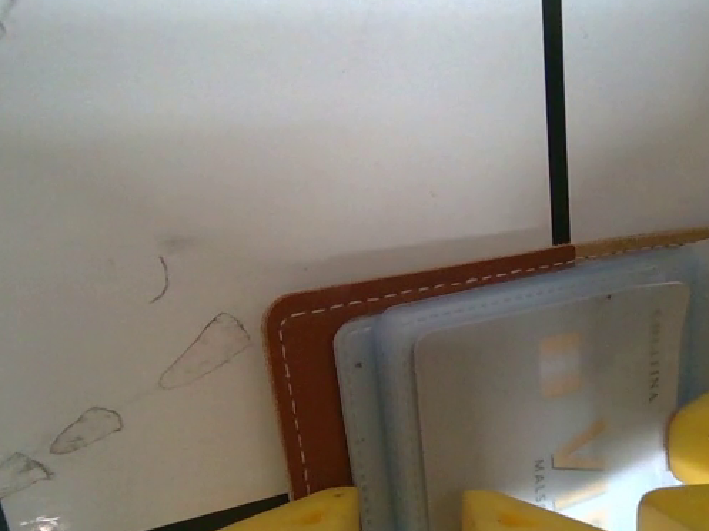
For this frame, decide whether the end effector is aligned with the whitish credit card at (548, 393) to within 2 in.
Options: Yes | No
Yes
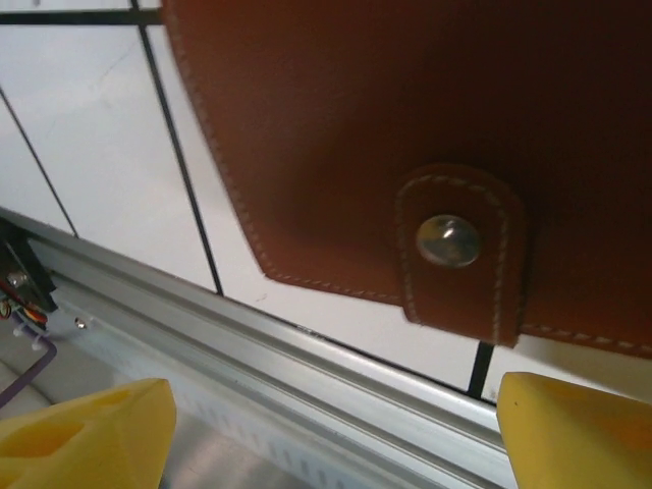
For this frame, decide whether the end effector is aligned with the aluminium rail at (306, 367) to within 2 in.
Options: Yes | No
Yes
